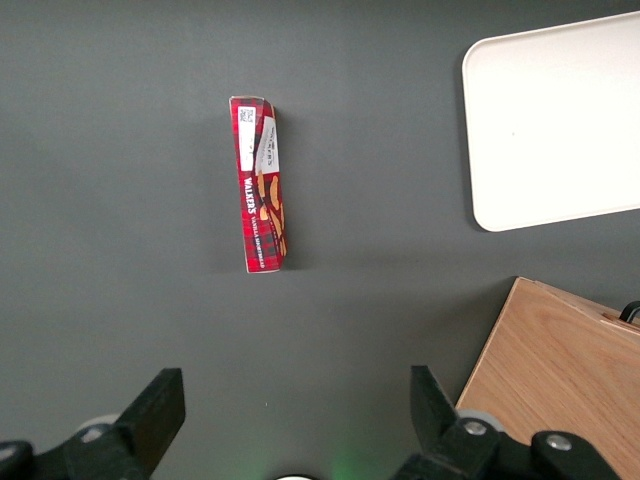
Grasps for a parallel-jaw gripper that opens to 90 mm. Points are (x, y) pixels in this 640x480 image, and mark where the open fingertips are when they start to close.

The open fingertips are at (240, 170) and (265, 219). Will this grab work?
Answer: No

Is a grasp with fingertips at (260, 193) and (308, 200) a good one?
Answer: No

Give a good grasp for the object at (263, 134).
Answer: [[227, 195], [284, 194]]

